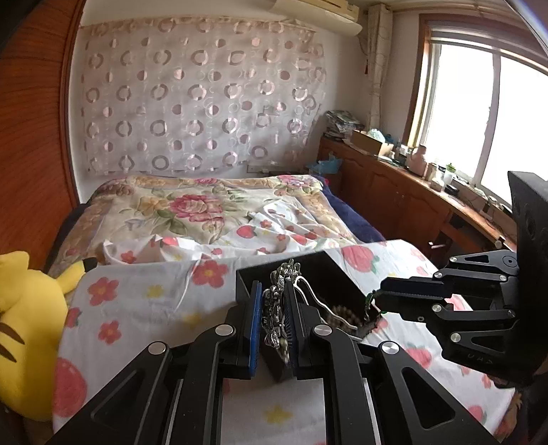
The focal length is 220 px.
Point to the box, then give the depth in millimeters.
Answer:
[329,275], 279 millimeters

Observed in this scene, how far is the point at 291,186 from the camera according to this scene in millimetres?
1297

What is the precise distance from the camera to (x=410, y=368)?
0.050m

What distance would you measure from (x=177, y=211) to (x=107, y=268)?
0.684 metres

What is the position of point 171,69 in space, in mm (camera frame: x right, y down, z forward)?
(-821, -1258, 1313)

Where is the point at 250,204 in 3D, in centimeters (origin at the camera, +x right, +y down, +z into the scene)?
(-11.7, -8.7, 107.0)

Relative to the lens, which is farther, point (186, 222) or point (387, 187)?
point (387, 187)

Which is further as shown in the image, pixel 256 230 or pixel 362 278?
pixel 256 230

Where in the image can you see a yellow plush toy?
(20, 329)

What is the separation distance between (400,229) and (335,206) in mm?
595

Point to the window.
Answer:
(463, 104)

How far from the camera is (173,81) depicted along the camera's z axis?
1.378m

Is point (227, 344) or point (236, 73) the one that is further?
point (236, 73)

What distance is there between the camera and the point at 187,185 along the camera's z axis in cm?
116.3

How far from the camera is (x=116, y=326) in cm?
19.5

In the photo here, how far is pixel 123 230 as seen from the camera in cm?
70.7

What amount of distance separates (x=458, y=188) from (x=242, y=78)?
1934 millimetres

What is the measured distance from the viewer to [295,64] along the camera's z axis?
162.1 cm

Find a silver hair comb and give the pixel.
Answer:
(278, 304)

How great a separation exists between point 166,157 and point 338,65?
188.8 cm

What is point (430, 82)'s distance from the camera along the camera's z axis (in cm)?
128.9
